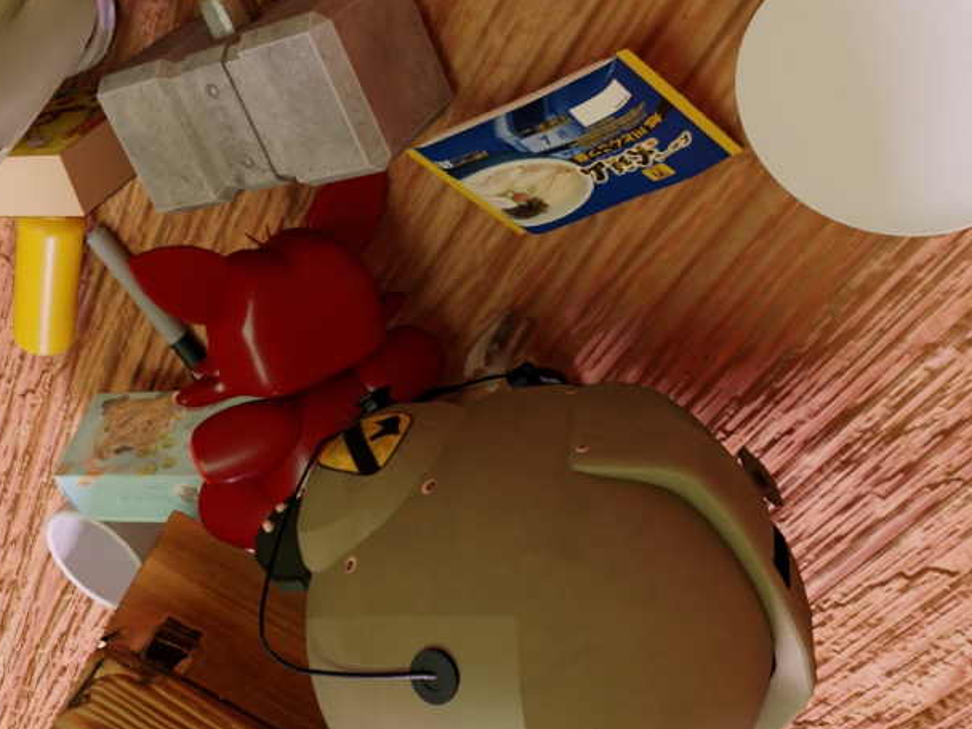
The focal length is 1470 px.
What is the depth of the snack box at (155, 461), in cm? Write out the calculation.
Edges: (54, 480), (250, 399)
Real size across the line of sight ~ 13.8 cm
Size in pixels = sqrt((250 - 54)**2 + (480 - 399)**2) = 212 px
Distance = focal length * real size / size in pixels = 1470 * 13.8 / 212 = 95.7 cm
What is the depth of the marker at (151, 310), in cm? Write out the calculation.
Edges: (91, 229), (199, 364)
Real size across the line of sight ~ 11.4 cm
Size in pixels = sqrt((199 - 91)**2 + (364 - 229)**2) = 173 px
Distance = focal length * real size / size in pixels = 1470 * 11.4 / 173 = 96.9 cm
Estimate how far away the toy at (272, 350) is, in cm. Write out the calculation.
Edges: (153, 247), (254, 546)
Real size across the line of sight ~ 17.5 cm
Size in pixels = sqrt((254 - 153)**2 + (546 - 247)**2) = 316 px
Distance = focal length * real size / size in pixels = 1470 * 17.5 / 316 = 81.4 cm
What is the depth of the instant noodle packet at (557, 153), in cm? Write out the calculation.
Edges: (412, 155), (739, 147)
Real size across the line of sight ~ 15.6 cm
Size in pixels = sqrt((739 - 412)**2 + (155 - 147)**2) = 327 px
Distance = focal length * real size / size in pixels = 1470 * 15.6 / 327 = 70.1 cm
